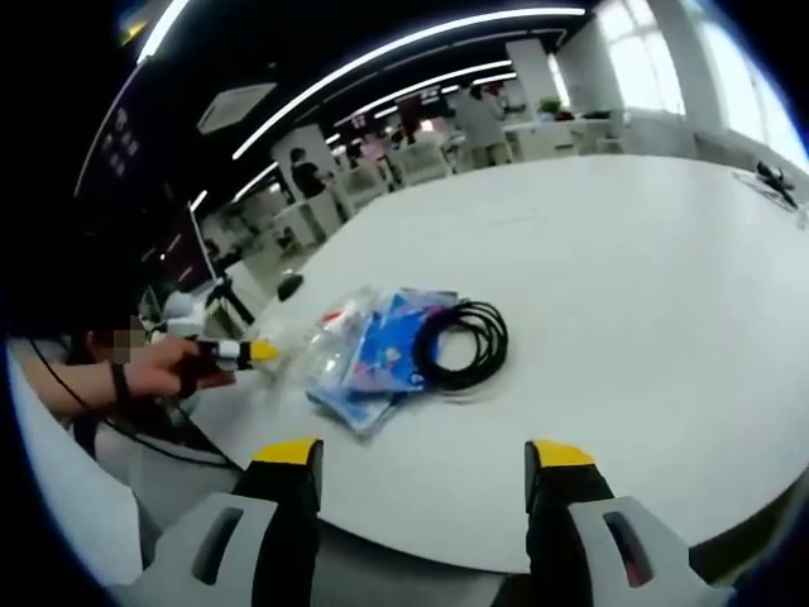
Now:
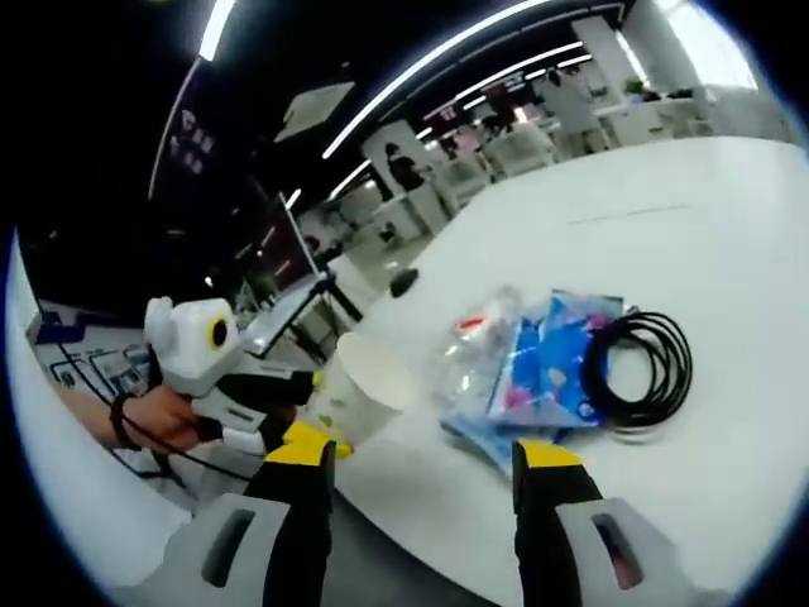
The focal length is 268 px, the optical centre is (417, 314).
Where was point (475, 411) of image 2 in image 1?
[333, 384]
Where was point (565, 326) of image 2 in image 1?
[405, 316]
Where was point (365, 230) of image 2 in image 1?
[265, 236]
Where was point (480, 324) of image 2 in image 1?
[338, 317]
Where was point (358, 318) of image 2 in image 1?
[250, 321]
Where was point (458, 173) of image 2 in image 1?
[357, 182]
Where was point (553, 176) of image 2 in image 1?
[443, 188]
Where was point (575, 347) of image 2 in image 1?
[411, 331]
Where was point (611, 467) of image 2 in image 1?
[438, 421]
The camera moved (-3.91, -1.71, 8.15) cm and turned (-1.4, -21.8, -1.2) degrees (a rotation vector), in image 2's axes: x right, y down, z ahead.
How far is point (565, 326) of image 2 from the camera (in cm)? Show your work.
In image 1: (405, 316)
Lens distortion: too large to triangulate
Depth ≈ 24.5 cm
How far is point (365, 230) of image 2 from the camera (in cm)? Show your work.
In image 1: (265, 236)
Lens distortion: too large to triangulate
Depth ≈ 490.0 cm
